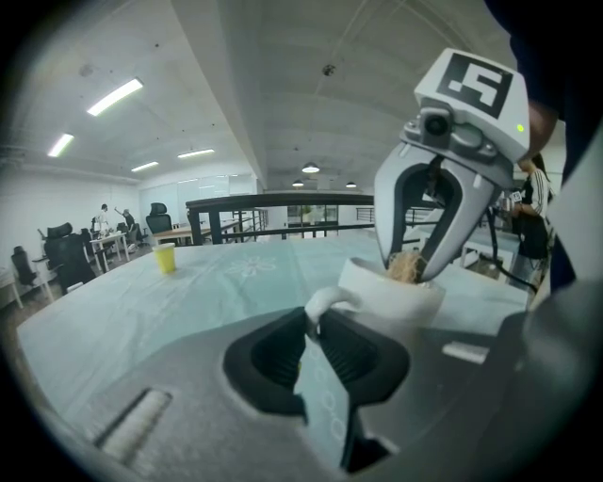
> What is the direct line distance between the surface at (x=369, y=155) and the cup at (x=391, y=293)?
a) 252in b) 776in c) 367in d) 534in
a
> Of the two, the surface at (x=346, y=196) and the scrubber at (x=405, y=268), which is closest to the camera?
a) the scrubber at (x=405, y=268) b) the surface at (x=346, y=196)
a
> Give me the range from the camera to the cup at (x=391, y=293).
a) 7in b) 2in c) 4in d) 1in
c
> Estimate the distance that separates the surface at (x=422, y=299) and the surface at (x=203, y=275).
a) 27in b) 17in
b
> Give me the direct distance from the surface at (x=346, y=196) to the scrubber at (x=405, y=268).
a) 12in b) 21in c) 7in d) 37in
d
